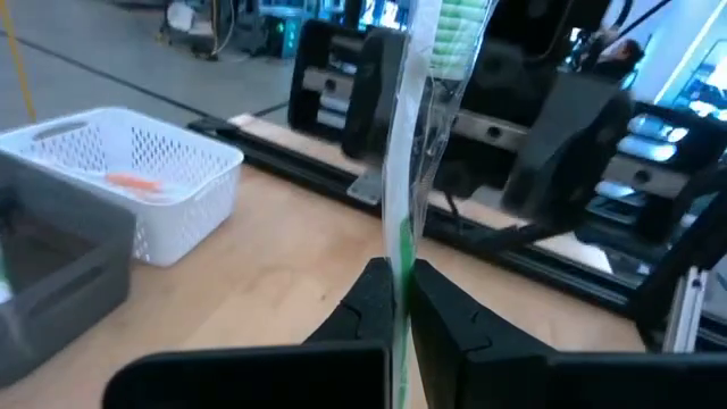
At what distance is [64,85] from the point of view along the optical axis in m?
2.588

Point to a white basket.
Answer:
[125,170]

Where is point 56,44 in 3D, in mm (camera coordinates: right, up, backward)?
(-2705, 1425, -3176)

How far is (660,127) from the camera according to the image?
0.480 feet

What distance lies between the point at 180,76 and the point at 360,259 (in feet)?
11.442

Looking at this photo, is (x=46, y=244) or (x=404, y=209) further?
(x=46, y=244)

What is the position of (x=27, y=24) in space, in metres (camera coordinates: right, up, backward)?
(-3.166, 1.719, -3.417)

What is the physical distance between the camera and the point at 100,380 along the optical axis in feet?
0.896

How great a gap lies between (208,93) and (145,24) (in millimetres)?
2318

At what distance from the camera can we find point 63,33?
3443 millimetres

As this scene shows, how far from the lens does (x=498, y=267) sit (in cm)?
52.8

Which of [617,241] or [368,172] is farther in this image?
[368,172]

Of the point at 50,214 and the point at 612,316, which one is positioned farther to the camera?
the point at 612,316

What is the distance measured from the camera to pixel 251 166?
59.2 centimetres

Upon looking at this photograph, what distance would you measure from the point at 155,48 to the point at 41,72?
1295 mm

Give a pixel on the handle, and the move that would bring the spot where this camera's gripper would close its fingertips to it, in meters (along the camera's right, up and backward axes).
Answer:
(400, 256), offset (-0.001, 0.006, 0.012)

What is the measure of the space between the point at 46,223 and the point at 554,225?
453 millimetres

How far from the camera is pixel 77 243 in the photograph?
0.358m

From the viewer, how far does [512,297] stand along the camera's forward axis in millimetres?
480
